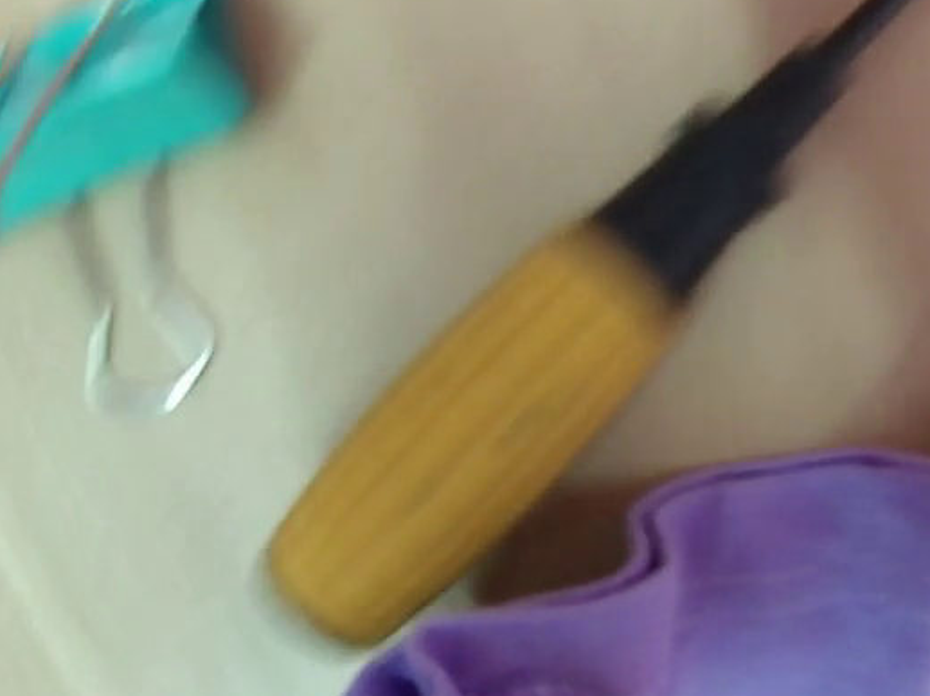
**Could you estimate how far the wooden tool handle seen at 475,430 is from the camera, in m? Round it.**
0.08 m

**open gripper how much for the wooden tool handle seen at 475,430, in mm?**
20 mm

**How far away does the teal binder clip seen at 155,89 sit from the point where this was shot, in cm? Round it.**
7 cm

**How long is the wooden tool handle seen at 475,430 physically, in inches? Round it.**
2 in

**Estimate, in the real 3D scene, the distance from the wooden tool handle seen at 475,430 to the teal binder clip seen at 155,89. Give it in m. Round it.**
0.05 m

